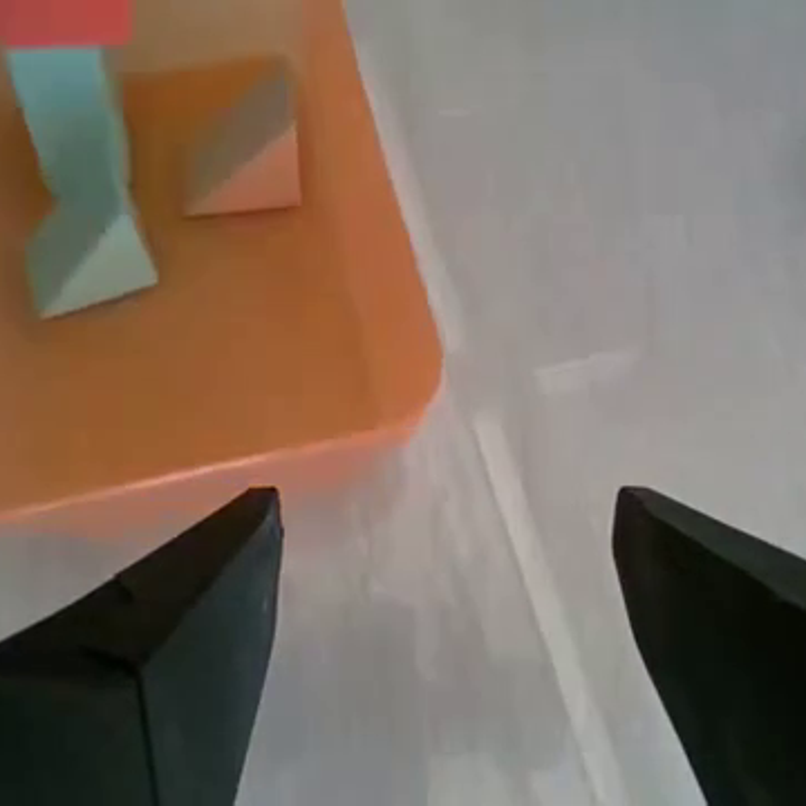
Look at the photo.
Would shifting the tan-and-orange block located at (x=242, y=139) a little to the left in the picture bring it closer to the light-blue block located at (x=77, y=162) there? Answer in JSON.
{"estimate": "yes"}

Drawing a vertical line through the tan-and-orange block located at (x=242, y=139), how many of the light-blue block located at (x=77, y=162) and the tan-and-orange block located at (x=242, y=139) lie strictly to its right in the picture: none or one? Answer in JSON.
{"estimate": "none"}

